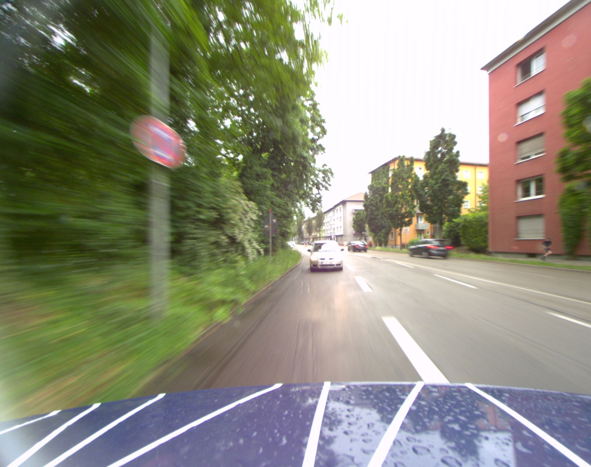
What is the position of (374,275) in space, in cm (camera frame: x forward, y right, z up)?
(1197, 359, -188)

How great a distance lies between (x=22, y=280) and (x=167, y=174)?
85.8 inches

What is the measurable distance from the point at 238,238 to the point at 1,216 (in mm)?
8456

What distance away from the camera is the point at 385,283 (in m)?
9.56

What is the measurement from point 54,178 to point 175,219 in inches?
151

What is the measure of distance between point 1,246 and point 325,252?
13.9 metres

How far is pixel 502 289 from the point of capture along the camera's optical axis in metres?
7.53

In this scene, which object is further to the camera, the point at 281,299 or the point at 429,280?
the point at 429,280

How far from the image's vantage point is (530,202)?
56.3 ft

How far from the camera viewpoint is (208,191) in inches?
374

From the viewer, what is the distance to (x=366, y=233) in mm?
64996

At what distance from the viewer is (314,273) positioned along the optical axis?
45.6 ft

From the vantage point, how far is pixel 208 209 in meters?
9.03

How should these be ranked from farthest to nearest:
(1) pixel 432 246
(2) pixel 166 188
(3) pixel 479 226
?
(3) pixel 479 226, (1) pixel 432 246, (2) pixel 166 188

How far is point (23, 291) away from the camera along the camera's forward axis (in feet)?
13.4

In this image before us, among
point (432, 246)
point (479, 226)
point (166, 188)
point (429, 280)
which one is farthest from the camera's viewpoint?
point (479, 226)

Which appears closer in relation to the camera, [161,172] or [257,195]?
[161,172]

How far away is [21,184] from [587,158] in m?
16.9

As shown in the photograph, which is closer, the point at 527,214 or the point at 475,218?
the point at 527,214

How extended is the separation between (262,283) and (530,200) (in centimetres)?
1945

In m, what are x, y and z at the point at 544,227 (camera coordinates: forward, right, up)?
(16.45, 16.54, 0.43)

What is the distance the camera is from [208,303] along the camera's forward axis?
6044 mm

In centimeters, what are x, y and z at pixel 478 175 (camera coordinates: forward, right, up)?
(4738, 3385, 1065)
